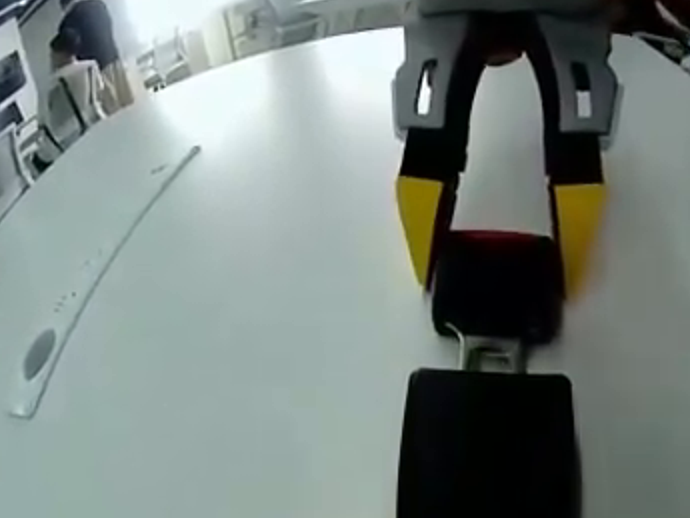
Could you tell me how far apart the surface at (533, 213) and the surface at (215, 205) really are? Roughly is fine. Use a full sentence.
The direct distance between the surface at (533, 213) and the surface at (215, 205) works out to 9 inches.

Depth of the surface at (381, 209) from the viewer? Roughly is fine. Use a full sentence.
In camera coordinates, the surface at (381, 209) has a depth of 10 inches.

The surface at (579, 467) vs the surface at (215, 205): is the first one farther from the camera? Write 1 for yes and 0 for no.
0

